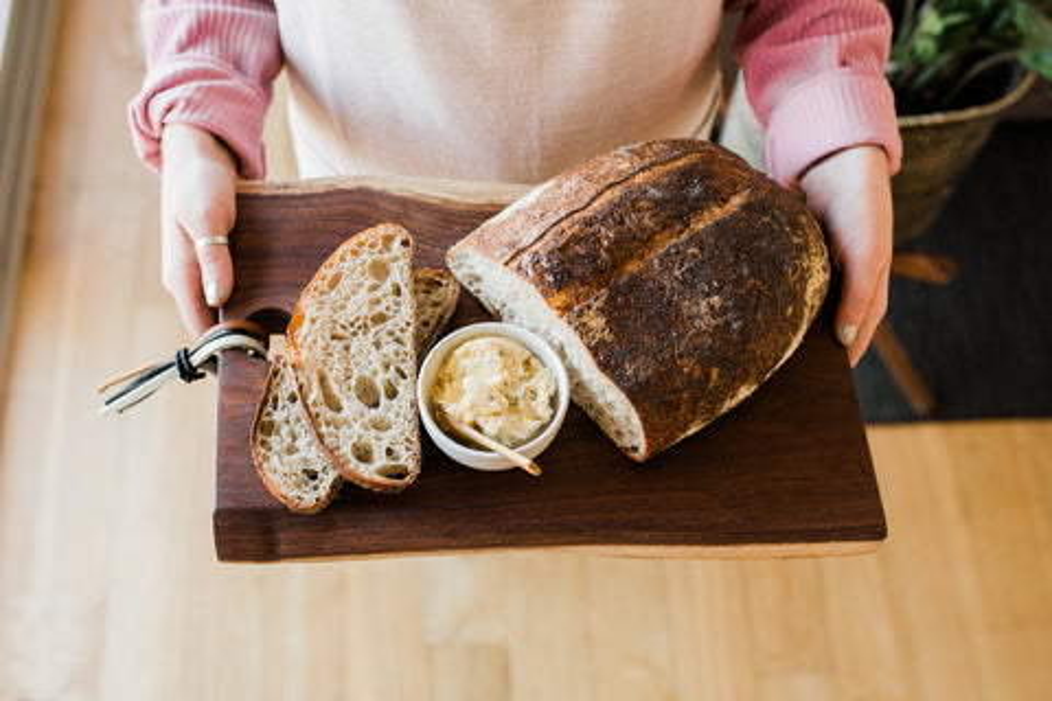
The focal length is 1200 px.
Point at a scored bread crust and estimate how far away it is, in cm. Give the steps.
Position in the image: (654, 281)
Edges: (448, 263), (825, 294)
Size in the image = sqrt((825 - 448)**2 + (294 - 263)**2) = 378 px
Physical size ~ 20.5 cm
Depth = focal length * physical size / size in the image = 1200 * 20.5 / 378 = 65.1 cm
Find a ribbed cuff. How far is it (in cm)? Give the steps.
Position in the image: (204, 112)
Edges: (134, 101), (261, 123)
Size in the image = sqrt((261 - 134)**2 + (123 - 101)**2) = 129 px
Physical size ~ 7.6 cm
Depth = focal length * physical size / size in the image = 1200 * 7.6 / 129 = 70.7 cm
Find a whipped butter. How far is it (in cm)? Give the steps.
Position in the image: (496, 391)
Edges: (441, 369), (553, 412)
Size in the image = sqrt((553 - 441)**2 + (412 - 369)**2) = 120 px
Physical size ~ 6.3 cm
Depth = focal length * physical size / size in the image = 1200 * 6.3 / 120 = 63.0 cm
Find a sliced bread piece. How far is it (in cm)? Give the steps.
Position in the image: (362, 360)
Edges: (358, 235), (367, 487)
Size in the image = sqrt((367 - 358)**2 + (487 - 235)**2) = 252 px
Physical size ~ 13.9 cm
Depth = focal length * physical size / size in the image = 1200 * 13.9 / 252 = 66.2 cm
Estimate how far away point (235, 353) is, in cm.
69.1
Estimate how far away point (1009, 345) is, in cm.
118.6
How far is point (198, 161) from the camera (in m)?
0.702
